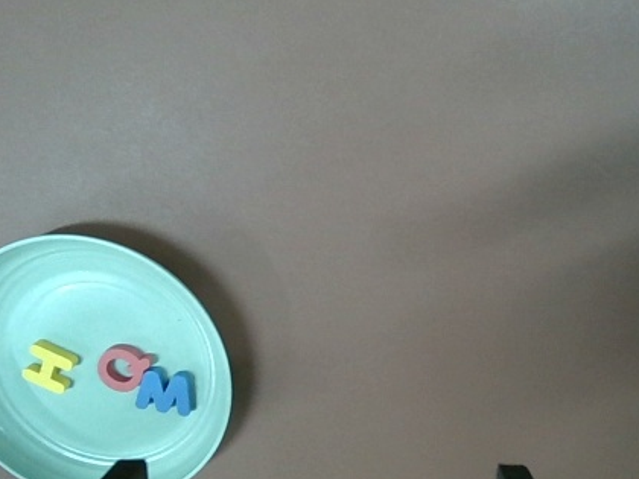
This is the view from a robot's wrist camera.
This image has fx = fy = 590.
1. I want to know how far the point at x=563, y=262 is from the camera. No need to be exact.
371mm.
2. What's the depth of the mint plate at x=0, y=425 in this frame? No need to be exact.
429mm.
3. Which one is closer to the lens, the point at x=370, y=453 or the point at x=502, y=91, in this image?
The point at x=502, y=91.
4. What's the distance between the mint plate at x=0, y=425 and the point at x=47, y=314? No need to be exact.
92mm.
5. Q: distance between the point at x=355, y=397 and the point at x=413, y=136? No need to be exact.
184mm.
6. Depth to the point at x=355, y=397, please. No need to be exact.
409mm.
